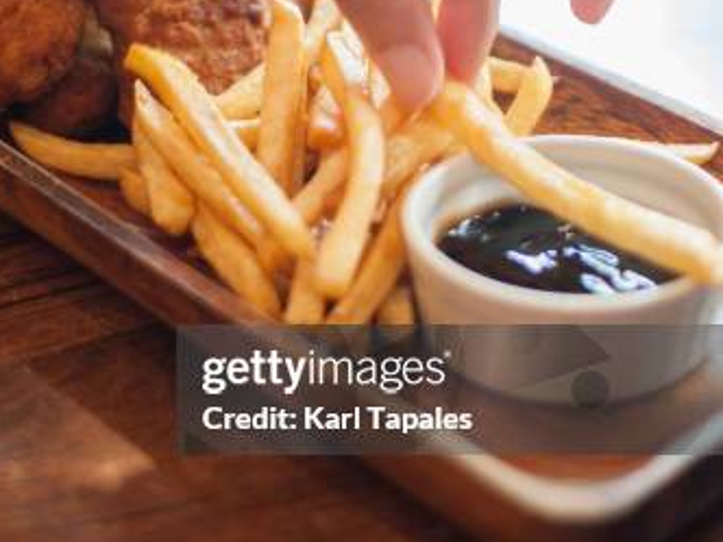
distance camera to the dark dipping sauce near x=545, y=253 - 49 cm
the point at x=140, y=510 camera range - 46 cm
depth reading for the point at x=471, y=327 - 48 cm
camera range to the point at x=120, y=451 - 48 cm
